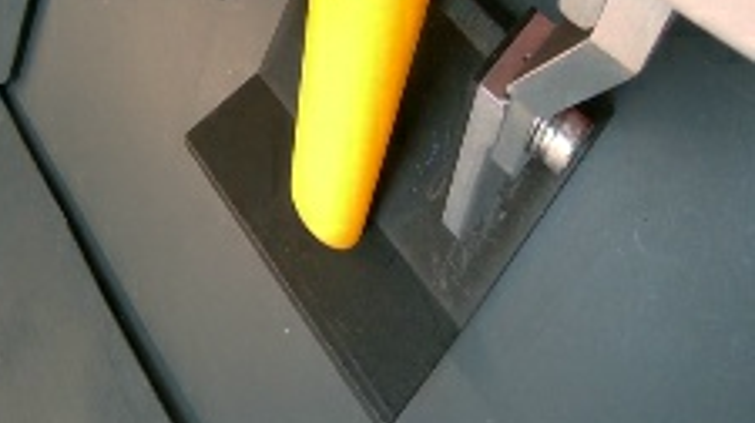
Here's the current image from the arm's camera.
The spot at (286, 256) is 3.2 centimeters above the table.
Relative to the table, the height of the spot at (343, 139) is 5.5 centimeters.
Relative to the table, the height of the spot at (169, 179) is 0.0 centimeters.
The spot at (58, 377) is 3.6 centimeters above the table.
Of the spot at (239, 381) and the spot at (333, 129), the spot at (239, 381) is lower.
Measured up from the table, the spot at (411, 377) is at 2.5 centimeters.
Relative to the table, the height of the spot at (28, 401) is 4.8 centimeters.
